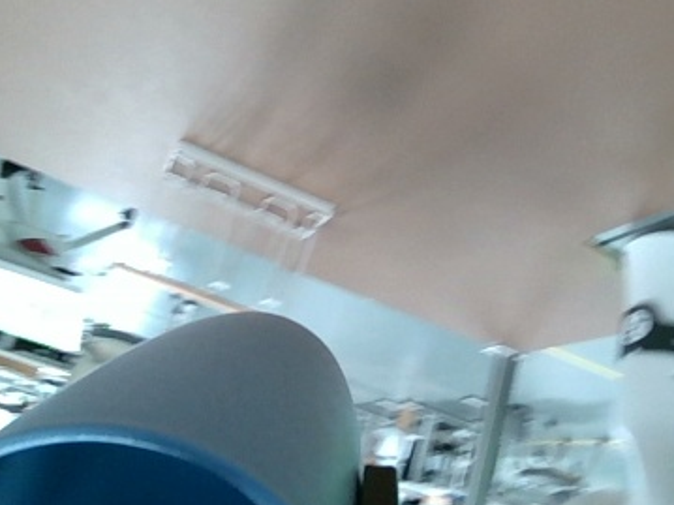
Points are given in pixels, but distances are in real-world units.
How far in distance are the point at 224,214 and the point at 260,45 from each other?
0.510m

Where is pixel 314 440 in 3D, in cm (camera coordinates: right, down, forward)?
(-0.4, 3.5, 13.6)

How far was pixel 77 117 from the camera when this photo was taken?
1.026 metres

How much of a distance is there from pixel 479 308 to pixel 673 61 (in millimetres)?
764

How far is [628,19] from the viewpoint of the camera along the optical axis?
531mm

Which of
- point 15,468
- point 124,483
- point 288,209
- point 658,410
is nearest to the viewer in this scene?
point 15,468

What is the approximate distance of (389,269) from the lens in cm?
122.3

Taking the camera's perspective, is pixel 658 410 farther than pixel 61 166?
No

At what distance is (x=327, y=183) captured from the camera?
3.211 ft

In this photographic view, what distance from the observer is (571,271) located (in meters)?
1.002

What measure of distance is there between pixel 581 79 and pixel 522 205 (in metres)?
0.269

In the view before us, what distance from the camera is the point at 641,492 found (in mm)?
705

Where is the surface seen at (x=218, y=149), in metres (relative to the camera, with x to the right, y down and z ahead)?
(-0.154, -0.137, 0.981)

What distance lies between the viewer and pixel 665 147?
662 millimetres

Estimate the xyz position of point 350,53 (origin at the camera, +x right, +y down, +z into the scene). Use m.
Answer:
(0.013, -0.188, 0.686)

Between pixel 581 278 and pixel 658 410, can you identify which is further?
pixel 581 278

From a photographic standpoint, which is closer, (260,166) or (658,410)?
(658,410)

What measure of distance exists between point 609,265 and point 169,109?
1.981 feet

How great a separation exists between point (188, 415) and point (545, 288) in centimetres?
103.4

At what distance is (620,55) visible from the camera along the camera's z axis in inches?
22.38

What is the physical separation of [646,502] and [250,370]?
2.219 feet

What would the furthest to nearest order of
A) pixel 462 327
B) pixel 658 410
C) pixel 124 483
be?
pixel 462 327 > pixel 658 410 > pixel 124 483

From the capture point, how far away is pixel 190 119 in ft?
3.044
